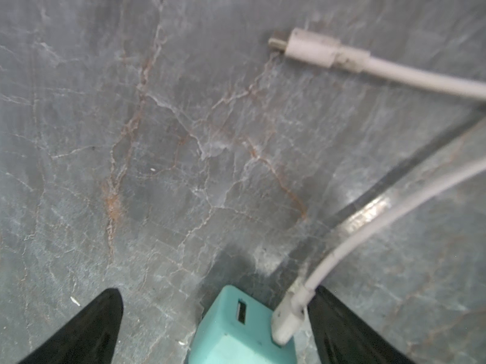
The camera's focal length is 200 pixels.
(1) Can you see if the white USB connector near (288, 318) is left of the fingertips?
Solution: No.
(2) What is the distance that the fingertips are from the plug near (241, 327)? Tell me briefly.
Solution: My estimate: 17 mm.
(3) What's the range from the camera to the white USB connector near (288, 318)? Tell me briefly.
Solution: I'd estimate 89 mm.
